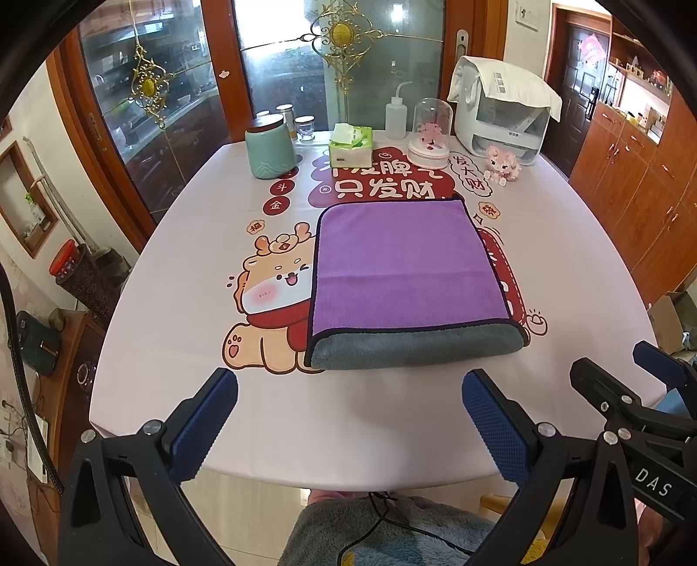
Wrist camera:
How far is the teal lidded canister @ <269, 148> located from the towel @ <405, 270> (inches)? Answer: roughly 15.8 inches
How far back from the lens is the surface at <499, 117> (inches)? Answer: roughly 20.7 inches
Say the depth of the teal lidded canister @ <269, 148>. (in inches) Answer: roughly 20.1 inches
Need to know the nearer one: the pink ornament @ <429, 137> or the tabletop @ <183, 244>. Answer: the tabletop
